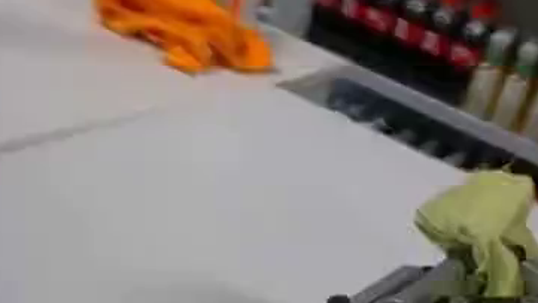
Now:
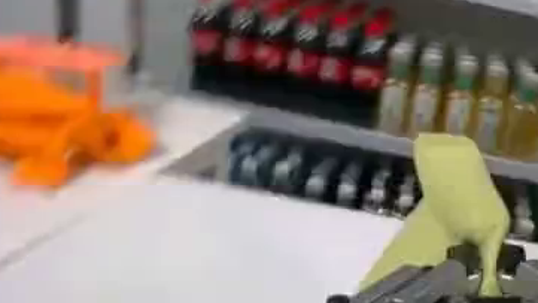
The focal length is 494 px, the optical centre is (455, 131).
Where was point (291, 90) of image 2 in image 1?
[392, 54]
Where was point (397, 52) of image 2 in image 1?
[496, 40]
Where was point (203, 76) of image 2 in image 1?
[318, 27]
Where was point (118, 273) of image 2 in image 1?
[231, 144]
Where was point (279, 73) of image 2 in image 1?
[385, 36]
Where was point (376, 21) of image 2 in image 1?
[482, 8]
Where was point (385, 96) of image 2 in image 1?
[477, 78]
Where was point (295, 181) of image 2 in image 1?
hidden
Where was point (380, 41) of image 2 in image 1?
[483, 26]
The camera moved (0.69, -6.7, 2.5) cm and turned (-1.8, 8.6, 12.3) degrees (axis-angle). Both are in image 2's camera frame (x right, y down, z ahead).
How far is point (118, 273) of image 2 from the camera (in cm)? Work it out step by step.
In image 1: (231, 144)
Lens distortion: small
With the camera's turn undone = (231, 144) rotated by (1.8, -8.6, -12.3) degrees = (143, 189)
Disparity in y = 189 − 273 = -84 px
Pixels from centre = 189 − 131 = 58 px
Depth = (focal length × move down − pixels from centre × move ahead) ÷ disparity = (494 × (-6.7) − 58 × 2.5) ÷ (-84) = (-3309.8 − 145) ÷ (-84) = -3454.8 ÷ (-84) = 41.1 cm
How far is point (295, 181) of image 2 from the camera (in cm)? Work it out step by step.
In image 1: hidden, so can't triangulate
Depth by eye ≈ 113.6 cm
